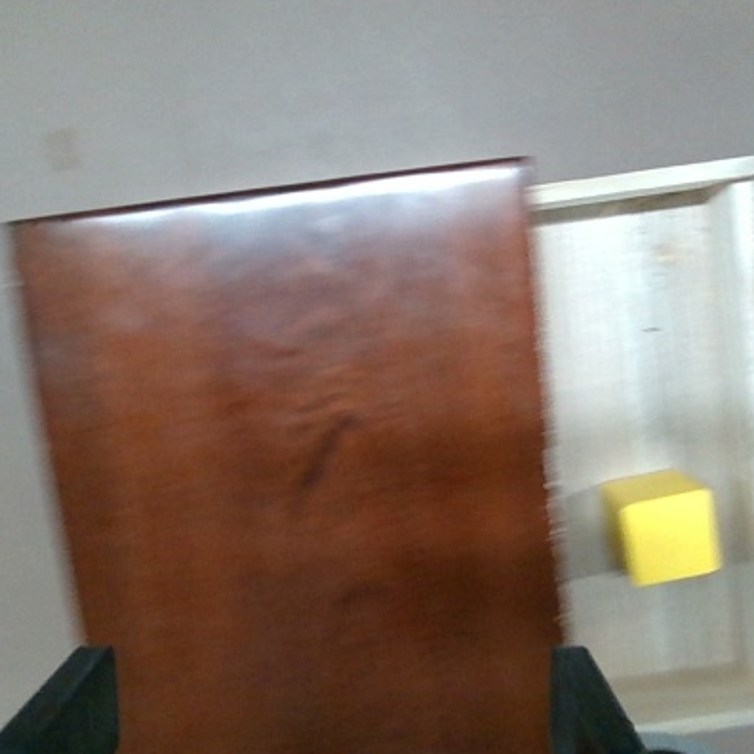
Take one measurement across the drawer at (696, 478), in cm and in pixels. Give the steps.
Physical span ≈ 33.0 cm
Endpoints: (678, 167), (712, 729)
Apparent span = √((712 - 678)² + (729 - 167)²) = 563 px
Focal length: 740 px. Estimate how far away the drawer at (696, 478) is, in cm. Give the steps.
Distance from the camera = focal length · physical span / apparent span = 740 · 33.0 / 563 = 43.4 cm
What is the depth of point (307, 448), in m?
0.369
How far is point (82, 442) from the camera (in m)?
0.373
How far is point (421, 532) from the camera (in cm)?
37.4
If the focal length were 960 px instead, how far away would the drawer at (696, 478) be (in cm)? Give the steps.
Distance from the camera = focal length · physical span / apparent span = 960 · 33.0 / 563 = 56.3 cm
